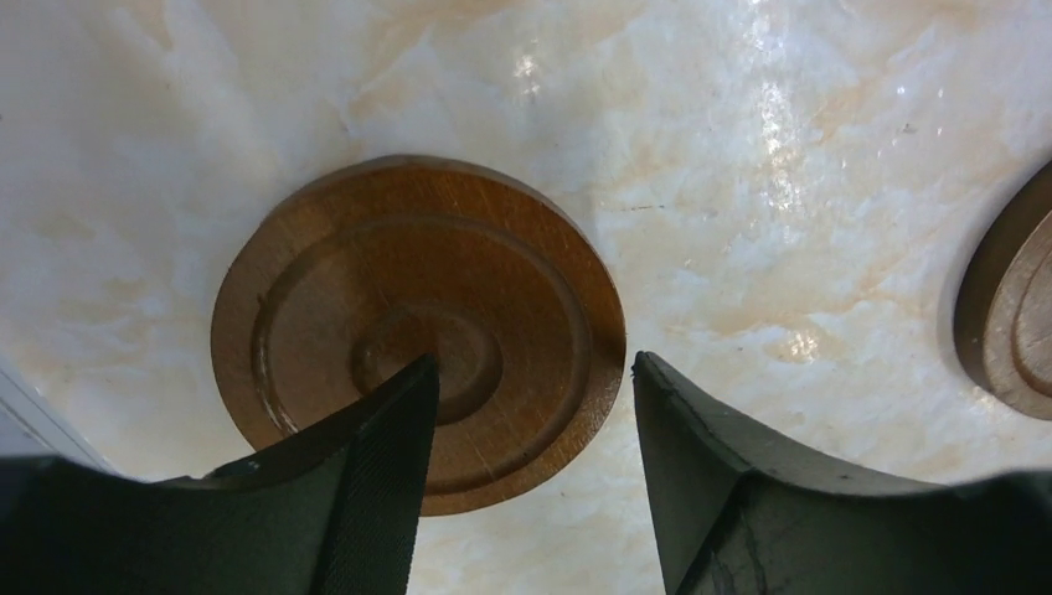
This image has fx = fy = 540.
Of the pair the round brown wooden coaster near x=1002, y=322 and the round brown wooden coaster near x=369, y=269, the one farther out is the round brown wooden coaster near x=1002, y=322.
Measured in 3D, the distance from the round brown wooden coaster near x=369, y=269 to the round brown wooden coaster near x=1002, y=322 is 19.0cm.
